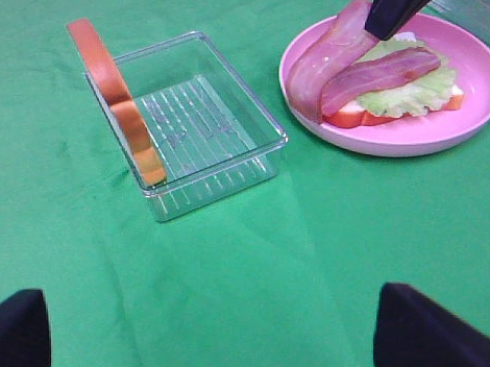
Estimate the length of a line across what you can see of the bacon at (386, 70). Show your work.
Physical size ≈ 11.6 cm
Edges: (320, 98), (431, 52)
Size in pixels = √((431 - 320)² + (98 - 52)²) = 120 px
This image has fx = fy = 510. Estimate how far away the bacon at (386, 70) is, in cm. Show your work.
Depth = focal length × physical size / size in pixels = 510 × 11.6 / 120 = 49.3 cm
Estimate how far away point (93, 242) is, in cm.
44.0
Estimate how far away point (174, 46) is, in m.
0.55
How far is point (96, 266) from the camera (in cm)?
42.3
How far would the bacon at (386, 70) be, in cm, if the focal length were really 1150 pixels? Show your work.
Depth = focal length × physical size / size in pixels = 1150 × 11.6 / 120 = 111.2 cm
